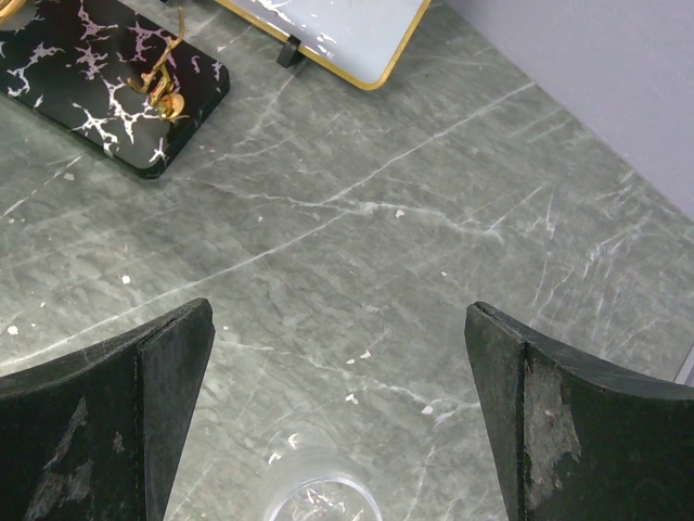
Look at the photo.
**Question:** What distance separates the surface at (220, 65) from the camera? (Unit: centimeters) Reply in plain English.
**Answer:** The camera is 42.3 cm from the surface at (220, 65).

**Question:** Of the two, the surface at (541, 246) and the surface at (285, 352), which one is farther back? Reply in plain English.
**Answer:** Looks like the surface at (541, 246).

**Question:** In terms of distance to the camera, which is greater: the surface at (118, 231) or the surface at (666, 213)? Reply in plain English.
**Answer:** I'd go with the surface at (666, 213).

